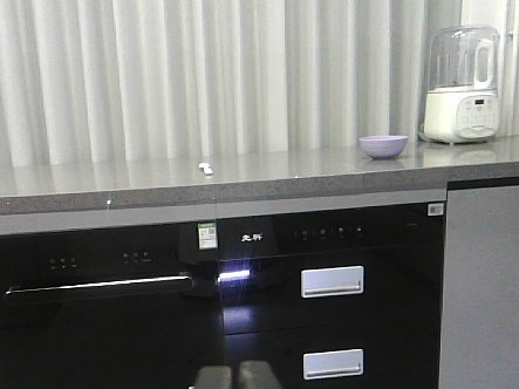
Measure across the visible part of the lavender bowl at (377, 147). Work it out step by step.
Physical span ≈ 11.4 cm
Endpoints: (361, 148), (404, 146)
Span in pixels = √((404 - 361)² + (148 - 146)²) = 43 px
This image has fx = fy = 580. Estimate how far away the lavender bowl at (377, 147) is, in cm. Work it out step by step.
Distance from the camera = focal length · physical span / span in pixels = 580 · 11.4 / 43 = 153.8 cm
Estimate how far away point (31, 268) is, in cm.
139.3
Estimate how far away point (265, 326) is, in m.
1.504
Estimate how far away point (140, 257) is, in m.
1.417
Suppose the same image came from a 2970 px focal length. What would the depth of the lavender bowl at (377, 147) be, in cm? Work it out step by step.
Distance from the camera = focal length · physical span / span in pixels = 2970 · 11.4 / 43 = 787.4 cm
